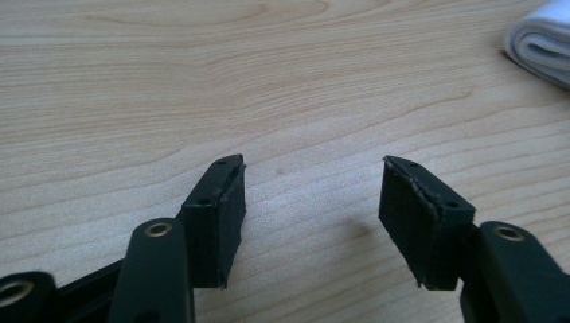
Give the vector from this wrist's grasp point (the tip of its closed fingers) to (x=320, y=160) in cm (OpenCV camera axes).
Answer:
(0.6, -0.8, 1.3)

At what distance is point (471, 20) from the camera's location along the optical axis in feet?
0.678

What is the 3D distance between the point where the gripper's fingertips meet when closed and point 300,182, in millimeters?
7

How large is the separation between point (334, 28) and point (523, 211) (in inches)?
5.41

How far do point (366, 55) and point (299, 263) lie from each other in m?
0.125

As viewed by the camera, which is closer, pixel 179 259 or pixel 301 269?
pixel 179 259

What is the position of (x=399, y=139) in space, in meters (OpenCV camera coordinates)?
(0.054, -0.011, 0.139)

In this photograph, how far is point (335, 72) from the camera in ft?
0.517

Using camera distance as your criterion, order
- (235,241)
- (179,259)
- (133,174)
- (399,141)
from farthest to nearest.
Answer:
(399,141) > (133,174) > (235,241) > (179,259)

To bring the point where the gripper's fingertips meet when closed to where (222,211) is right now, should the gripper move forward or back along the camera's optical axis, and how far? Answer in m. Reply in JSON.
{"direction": "back", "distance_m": 0.043}

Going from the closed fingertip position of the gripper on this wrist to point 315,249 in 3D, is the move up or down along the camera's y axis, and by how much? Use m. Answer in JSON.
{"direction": "down", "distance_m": 0.024}

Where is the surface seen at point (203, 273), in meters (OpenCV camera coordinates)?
(-0.020, 0.028, 0.072)

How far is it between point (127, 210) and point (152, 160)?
0.022 metres

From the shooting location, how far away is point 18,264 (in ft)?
0.299

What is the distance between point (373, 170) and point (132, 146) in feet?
0.332

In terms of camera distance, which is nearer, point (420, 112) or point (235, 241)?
point (235, 241)

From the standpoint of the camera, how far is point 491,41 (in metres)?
0.196

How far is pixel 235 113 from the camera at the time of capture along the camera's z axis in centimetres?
13.3

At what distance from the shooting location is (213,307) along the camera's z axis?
0.092 metres

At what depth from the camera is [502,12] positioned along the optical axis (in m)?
0.218

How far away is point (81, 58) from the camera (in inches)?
5.47

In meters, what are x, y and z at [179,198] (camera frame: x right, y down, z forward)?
(-0.040, 0.014, 0.109)

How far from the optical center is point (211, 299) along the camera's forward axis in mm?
93

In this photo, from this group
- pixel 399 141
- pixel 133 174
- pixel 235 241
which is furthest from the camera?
pixel 399 141

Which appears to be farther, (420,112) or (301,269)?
(420,112)

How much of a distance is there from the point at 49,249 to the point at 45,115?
0.059 meters

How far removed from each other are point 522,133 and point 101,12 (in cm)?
23.4
